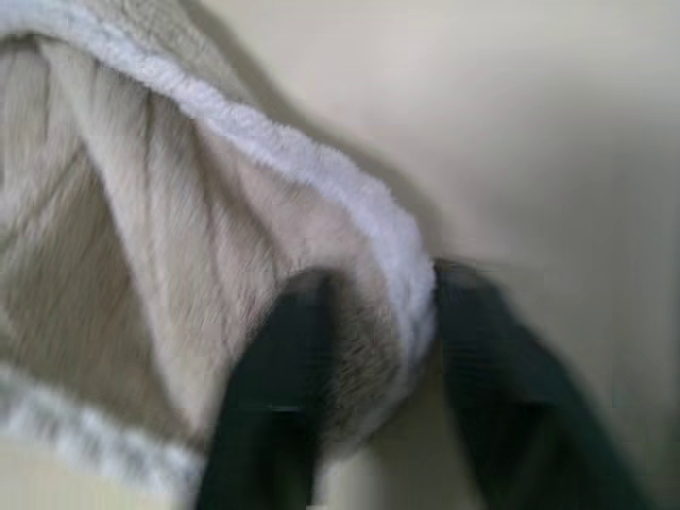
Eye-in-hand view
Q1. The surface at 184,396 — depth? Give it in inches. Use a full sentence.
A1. Looking through the camera, the surface at 184,396 is about 3.6 inches away.

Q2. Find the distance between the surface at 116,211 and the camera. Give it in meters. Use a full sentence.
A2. The distance from the camera to the surface at 116,211 is 0.097 meters.

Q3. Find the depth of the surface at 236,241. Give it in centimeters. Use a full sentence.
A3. From the viewpoint of this photo, the surface at 236,241 is 9.8 centimeters away.

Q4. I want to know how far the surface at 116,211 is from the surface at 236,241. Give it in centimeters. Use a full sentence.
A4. The segment joining the surface at 116,211 and the surface at 236,241 has a length of 2.9 centimeters.

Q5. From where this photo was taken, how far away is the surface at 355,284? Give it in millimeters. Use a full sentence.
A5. The range from the camera to the surface at 355,284 is 90 millimeters.

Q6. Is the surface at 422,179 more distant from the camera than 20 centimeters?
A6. No.

